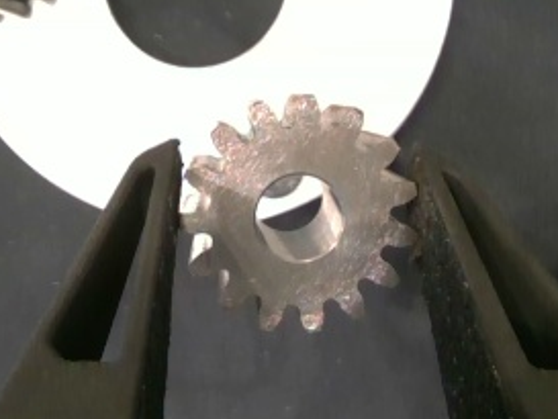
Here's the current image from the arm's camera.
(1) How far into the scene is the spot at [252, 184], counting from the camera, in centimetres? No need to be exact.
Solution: 11 centimetres
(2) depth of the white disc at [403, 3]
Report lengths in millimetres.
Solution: 182 millimetres
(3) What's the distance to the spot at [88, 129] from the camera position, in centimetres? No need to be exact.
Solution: 18 centimetres
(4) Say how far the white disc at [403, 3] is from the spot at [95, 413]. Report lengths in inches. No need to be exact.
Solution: 6 inches
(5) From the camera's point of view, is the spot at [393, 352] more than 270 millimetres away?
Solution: no
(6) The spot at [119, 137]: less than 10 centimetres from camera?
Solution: no
